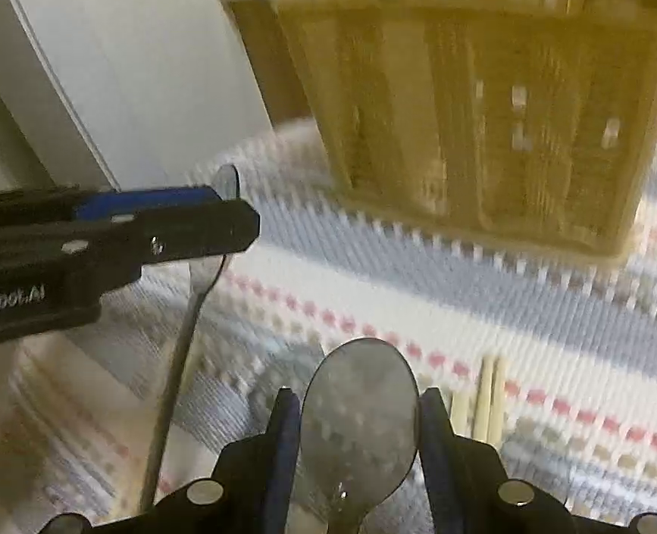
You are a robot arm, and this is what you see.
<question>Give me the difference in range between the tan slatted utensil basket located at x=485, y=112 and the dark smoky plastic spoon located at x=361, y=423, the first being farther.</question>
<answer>Approx. 6.2 centimetres.</answer>
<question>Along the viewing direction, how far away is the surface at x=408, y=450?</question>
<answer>Approx. 12.2 centimetres.</answer>
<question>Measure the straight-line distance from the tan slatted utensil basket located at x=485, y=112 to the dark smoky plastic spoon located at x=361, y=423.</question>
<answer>Approx. 14.1 centimetres.</answer>
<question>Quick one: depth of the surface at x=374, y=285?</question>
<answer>Approx. 25.9 centimetres.</answer>
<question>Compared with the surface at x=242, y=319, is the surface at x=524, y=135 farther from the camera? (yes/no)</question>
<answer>No.</answer>
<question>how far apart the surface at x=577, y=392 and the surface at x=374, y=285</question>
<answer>Approx. 12.3 centimetres.</answer>
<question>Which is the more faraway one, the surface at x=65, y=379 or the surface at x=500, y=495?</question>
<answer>The surface at x=65, y=379.</answer>
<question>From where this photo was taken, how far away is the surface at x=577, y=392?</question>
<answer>Approx. 18.8 centimetres.</answer>
